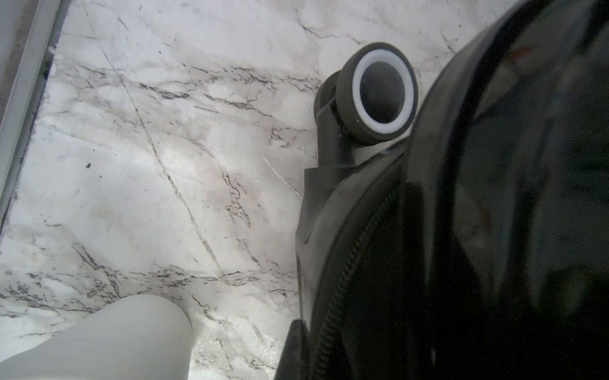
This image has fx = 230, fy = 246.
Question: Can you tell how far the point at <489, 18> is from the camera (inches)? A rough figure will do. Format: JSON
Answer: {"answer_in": 8}

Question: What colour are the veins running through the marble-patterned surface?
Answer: Dark grey

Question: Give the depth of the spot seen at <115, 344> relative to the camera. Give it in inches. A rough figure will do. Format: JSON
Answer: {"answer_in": 4}

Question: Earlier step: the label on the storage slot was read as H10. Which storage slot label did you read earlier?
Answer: The storage slot label I read was H10.

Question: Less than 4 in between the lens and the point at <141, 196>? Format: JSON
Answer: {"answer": false}

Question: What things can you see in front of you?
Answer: I can see a shiny black case with a zip and a wheel, a smooth white rounded object, and a marble-patterned surface.

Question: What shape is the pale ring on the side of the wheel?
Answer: The ring is round.

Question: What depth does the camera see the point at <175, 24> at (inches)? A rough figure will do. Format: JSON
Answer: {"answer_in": 6}

